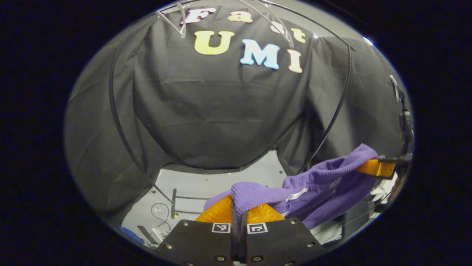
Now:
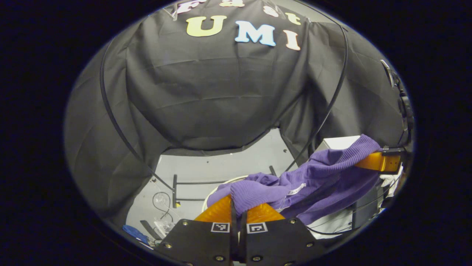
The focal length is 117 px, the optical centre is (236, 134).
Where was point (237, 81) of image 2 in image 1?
[240, 106]
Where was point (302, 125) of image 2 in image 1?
[299, 147]
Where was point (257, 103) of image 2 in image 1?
[257, 127]
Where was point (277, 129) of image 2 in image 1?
[274, 151]
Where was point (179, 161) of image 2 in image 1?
[179, 177]
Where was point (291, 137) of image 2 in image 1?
[288, 159]
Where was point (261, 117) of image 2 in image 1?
[260, 140]
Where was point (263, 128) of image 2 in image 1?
[261, 150]
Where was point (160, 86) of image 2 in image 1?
[166, 104]
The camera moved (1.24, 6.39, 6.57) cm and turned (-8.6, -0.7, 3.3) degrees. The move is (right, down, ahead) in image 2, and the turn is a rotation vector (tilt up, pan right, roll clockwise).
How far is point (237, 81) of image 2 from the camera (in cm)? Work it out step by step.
In image 1: (240, 106)
Lens distortion: too large to triangulate
Depth ≈ 86.3 cm
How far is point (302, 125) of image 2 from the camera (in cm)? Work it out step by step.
In image 1: (299, 147)
Lens distortion: too large to triangulate
Depth ≈ 118.6 cm
